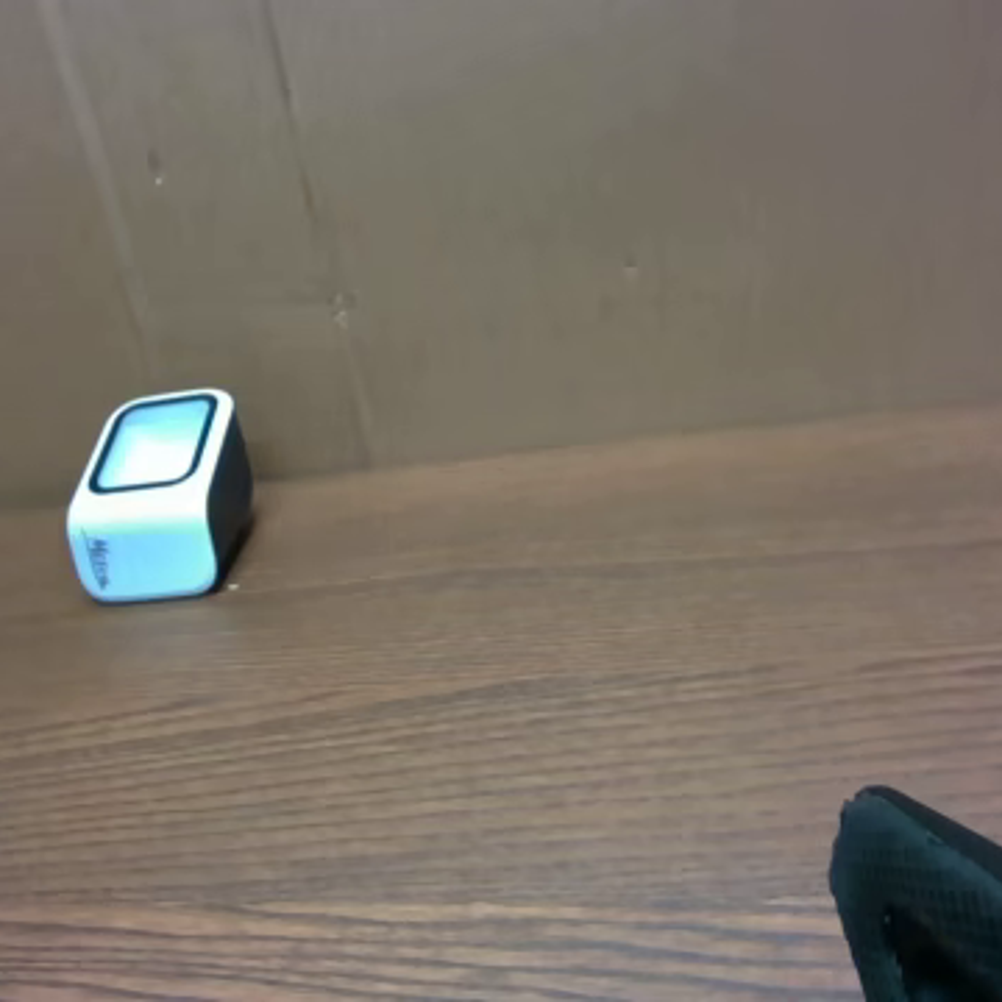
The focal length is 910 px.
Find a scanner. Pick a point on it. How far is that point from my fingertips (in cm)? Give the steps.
Where the fingertips would meet: pixel (404, 829), depth ≈ 9.5 cm
Scanner: pixel (162, 499), depth ≈ 51.8 cm
Forward = object depth − fingertip depth = 51.8 − 9.5 = 42.3 cm
Right of the fingertips ≈ -14.0 cm
Down from the fingertips ≈ -3.4 cm
Distance = √(forward² + right² + down²) = √(42.3² + (-14.0)² + (-3.4)²) = 44.7 cm
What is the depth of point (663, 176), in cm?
53.6
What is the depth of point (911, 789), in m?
0.310
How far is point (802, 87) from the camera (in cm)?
50.2
